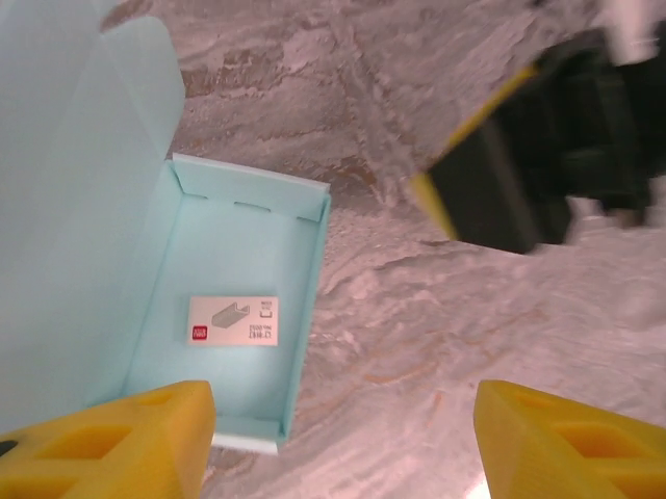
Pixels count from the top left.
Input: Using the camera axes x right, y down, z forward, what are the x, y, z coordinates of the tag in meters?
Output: (-0.070, 0.044, 0.248)
